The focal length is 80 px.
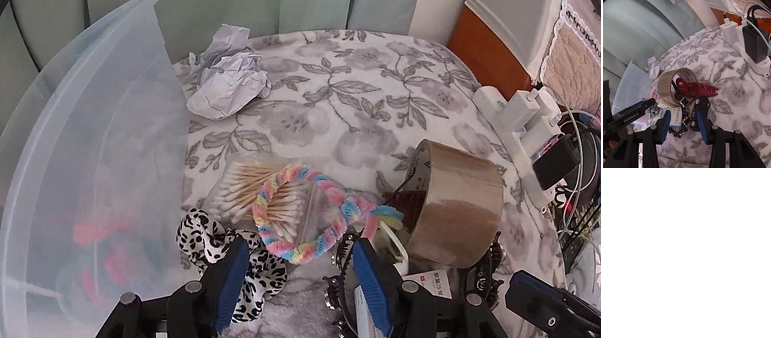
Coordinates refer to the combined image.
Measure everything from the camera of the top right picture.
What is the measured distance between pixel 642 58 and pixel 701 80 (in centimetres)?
40.7

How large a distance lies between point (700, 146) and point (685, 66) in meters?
0.246

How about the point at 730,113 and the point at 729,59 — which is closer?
the point at 730,113

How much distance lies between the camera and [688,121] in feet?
0.435

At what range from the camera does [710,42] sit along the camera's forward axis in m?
0.259

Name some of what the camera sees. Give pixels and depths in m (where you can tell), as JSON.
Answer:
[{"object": "black toy car", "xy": [699, 108]}, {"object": "small medicine box", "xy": [675, 116], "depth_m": 0.170}]

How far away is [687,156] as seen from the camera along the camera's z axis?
12.4cm

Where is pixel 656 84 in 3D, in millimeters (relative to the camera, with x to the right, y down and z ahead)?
(-144, 1, 356)

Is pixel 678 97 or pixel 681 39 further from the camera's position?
pixel 681 39

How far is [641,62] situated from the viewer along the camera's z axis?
435mm

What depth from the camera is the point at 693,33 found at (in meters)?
0.367

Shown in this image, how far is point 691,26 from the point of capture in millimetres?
323

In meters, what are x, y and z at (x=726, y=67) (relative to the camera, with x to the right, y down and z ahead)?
(0.098, -0.042, 0.177)

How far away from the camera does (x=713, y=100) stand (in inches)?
6.41

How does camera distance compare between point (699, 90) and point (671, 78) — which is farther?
point (699, 90)

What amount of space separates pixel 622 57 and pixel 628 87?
260 millimetres

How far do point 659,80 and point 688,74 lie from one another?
2.72 inches

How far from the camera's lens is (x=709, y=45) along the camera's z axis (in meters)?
0.253
